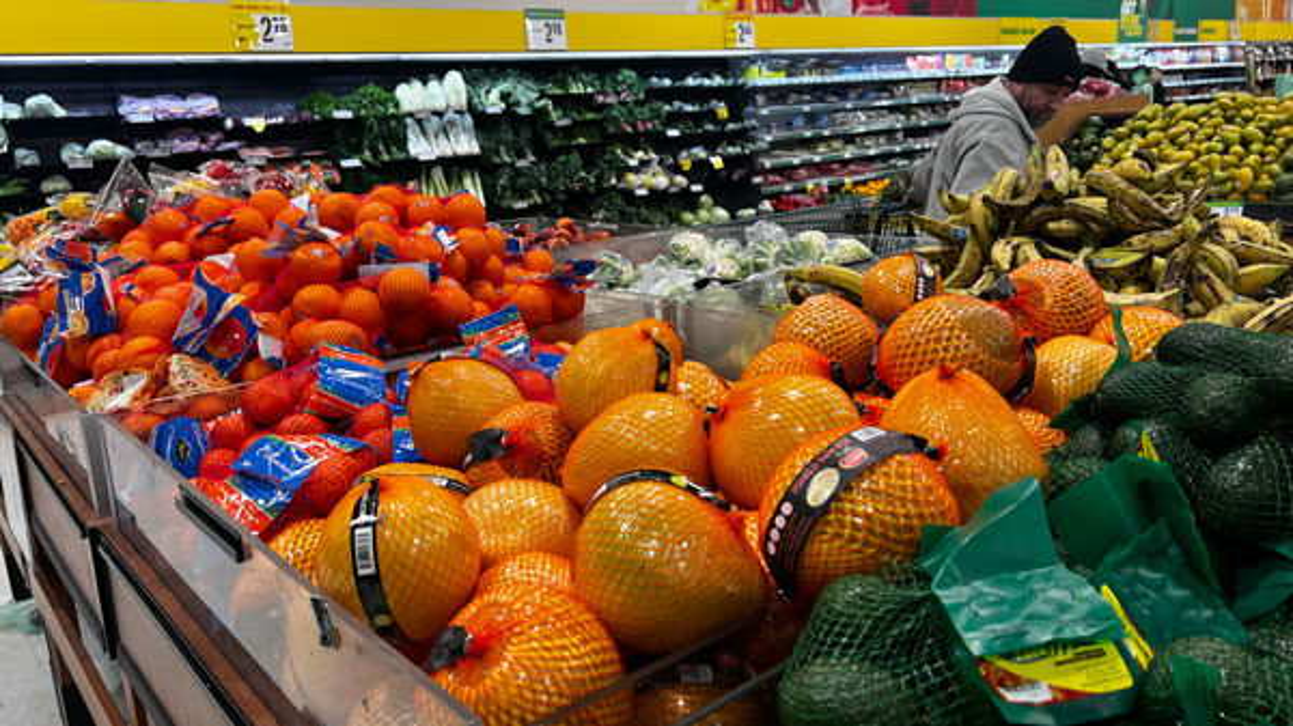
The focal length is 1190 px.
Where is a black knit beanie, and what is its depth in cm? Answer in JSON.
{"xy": [1048, 61], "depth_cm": 414.3}
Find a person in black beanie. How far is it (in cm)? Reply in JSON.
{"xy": [1000, 121], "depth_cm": 396.0}
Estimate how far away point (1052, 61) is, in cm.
413.7
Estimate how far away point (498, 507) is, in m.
1.64
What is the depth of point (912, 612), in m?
1.37
